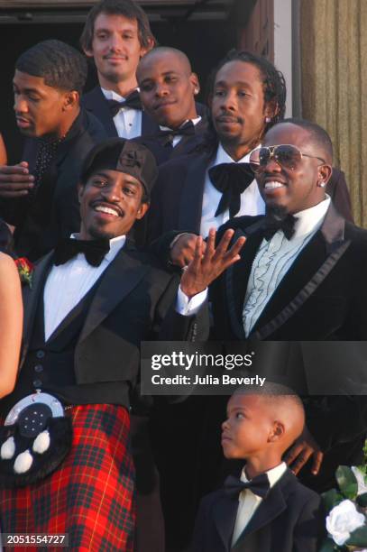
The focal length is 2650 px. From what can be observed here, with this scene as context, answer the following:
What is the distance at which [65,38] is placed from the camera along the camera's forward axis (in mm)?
15836

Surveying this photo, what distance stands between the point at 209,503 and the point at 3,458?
0.69 metres

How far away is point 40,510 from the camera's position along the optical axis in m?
8.53

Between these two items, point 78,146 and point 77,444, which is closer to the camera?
point 77,444

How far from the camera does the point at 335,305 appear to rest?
8781 mm

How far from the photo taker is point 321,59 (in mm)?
12023

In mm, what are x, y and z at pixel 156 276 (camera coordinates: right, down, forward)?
(-93, 2, 9102)

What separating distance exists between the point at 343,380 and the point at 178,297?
62 cm

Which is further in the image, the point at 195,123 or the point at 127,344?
the point at 195,123

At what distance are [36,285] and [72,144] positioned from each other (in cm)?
121

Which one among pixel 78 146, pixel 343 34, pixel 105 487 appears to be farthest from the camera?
pixel 343 34

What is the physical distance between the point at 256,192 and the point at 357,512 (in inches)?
80.1

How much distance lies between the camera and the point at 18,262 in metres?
9.11

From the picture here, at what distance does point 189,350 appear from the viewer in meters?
8.83

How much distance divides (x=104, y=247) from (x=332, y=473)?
1130mm

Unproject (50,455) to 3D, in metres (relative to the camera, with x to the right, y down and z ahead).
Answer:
(-0.43, 0.58, 8.52)

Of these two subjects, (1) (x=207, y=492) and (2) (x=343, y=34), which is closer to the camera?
(1) (x=207, y=492)

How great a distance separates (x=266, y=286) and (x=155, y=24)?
22.4 ft

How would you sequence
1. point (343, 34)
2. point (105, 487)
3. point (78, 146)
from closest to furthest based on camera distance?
point (105, 487) → point (78, 146) → point (343, 34)

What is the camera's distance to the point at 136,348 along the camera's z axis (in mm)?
8891

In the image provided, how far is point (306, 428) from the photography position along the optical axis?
8.69 metres

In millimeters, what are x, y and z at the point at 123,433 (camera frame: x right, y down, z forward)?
(-200, 520, 8766)

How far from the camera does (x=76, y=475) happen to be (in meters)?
8.48
